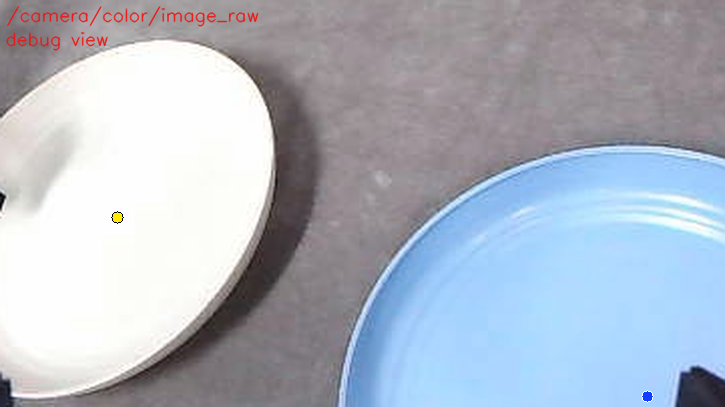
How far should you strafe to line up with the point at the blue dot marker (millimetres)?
right: 110
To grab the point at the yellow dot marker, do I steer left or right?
left
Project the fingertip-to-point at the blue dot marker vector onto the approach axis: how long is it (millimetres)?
174
